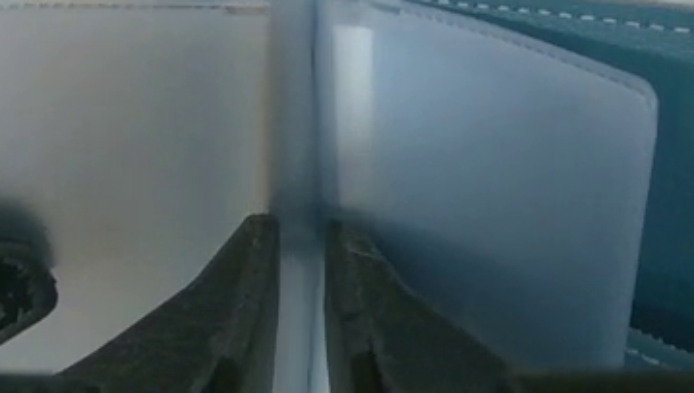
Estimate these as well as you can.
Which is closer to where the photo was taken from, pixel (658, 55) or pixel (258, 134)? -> pixel (658, 55)
